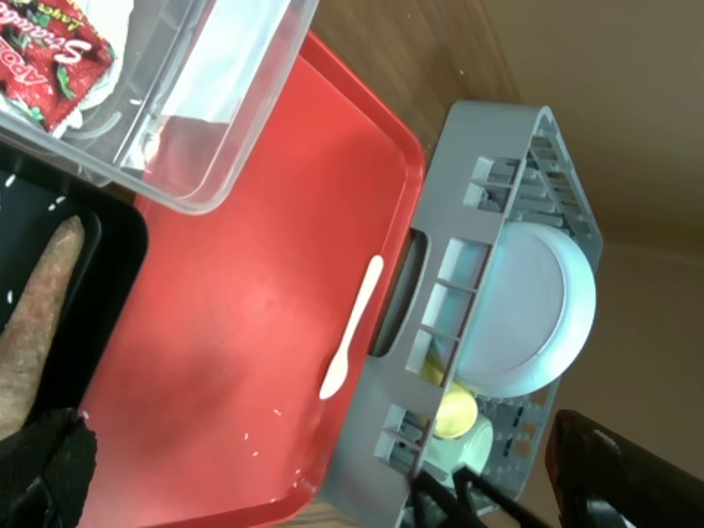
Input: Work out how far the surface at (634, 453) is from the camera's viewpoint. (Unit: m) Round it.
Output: Approximately 0.07 m
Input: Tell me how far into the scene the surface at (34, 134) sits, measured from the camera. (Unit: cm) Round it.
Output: Approximately 20 cm
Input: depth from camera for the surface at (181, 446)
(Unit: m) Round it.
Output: Approximately 0.36 m
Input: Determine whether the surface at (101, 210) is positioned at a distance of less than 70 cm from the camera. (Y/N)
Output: Y
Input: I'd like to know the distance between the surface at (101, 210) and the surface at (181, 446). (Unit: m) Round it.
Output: Approximately 0.20 m
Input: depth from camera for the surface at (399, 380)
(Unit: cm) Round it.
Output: Approximately 50 cm
